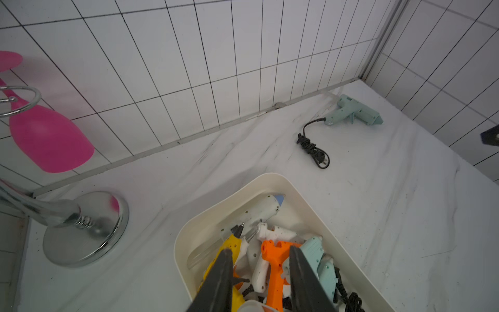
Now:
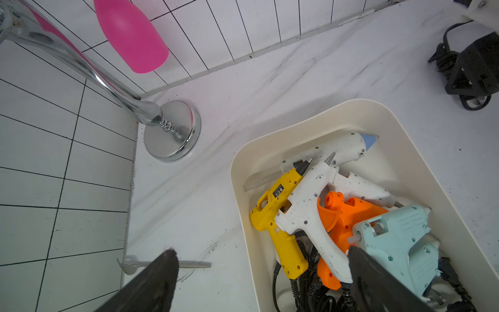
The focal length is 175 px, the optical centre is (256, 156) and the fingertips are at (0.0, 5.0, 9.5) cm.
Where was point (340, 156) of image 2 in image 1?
[264, 215]
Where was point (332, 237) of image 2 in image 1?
[272, 279]
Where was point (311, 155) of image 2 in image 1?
[243, 219]
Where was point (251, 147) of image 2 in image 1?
[191, 224]
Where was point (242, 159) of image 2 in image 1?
[184, 238]
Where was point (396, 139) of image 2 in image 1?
[294, 195]
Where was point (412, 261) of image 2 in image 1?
[321, 277]
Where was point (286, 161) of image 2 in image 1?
[224, 229]
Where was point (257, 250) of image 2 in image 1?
out of view
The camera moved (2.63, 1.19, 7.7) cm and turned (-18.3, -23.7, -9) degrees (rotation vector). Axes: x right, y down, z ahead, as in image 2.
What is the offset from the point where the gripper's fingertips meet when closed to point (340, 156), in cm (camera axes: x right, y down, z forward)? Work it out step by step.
In image 1: (264, 215)
Lens distortion: small, but non-square pixels can throw off triangulation
Estimated depth ≈ 27.9 cm
Right of the camera = (x − centre x) × depth ÷ focal length = (340 − 256) × 27.9 ÷ 175 = 13.4 cm
Down from the camera = (y − centre y) × depth ÷ focal length = (156 − 156) × 27.9 ÷ 175 = 0.0 cm
Offset = (right, down, depth) − fingertips = (13.4, 0.0, 27.9) − (0.0, 5.0, 9.5) = (13.4, -5.0, 18.4) cm
Between the fingers? no
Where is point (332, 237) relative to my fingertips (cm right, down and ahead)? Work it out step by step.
In image 1: (272, 279)
Lens distortion: small, but non-square pixels can throw off triangulation
Estimated depth ≈ 22.2 cm
Right of the camera ≈ 9.6 cm
Down from the camera ≈ 9.6 cm
Offset = (right, down, depth) − fingertips = (9.6, 9.6, 22.2) − (0.0, 5.0, 9.5) = (9.6, 4.6, 12.7) cm
Between the fingers? no
